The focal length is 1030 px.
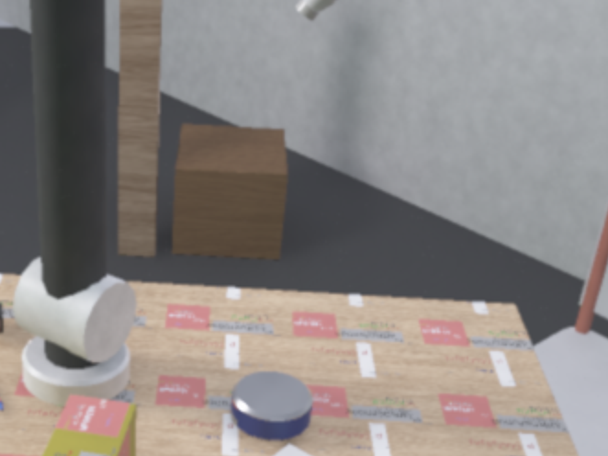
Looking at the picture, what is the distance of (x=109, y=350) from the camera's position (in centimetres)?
108.0

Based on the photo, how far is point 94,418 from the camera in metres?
0.953

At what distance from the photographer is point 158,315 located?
1.262 m

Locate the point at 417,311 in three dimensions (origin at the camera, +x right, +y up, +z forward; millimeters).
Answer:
(140, -105, 1330)

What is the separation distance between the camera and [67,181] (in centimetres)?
98.1

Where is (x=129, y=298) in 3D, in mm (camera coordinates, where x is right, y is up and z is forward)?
(-184, -74, 1086)

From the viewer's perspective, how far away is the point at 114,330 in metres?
1.078

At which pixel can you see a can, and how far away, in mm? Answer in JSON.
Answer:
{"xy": [270, 405], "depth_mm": 1064}

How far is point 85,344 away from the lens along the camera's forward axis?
3.400 ft

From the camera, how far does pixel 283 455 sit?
3.426 feet

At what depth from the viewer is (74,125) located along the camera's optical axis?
0.957m
